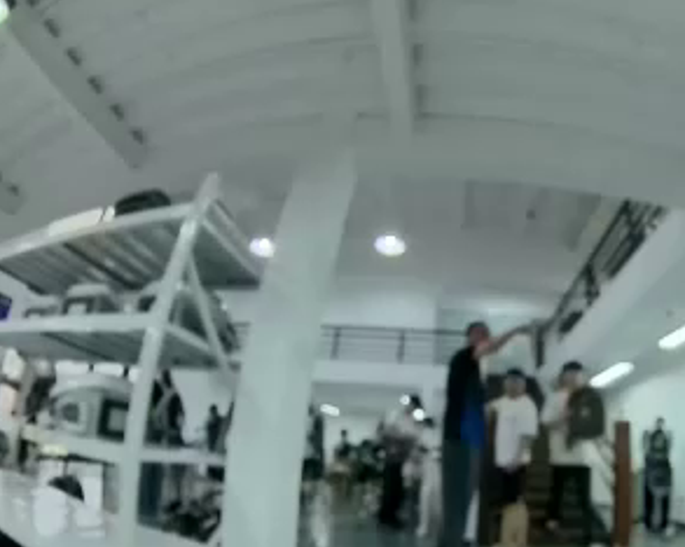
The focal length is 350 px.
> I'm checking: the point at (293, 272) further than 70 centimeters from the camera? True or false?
True.
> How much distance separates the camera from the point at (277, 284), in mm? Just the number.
1661
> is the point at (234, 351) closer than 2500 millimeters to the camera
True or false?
True.
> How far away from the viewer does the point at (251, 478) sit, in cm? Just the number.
127.7
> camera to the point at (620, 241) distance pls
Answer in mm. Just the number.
3526
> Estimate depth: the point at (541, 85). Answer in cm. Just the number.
162.4
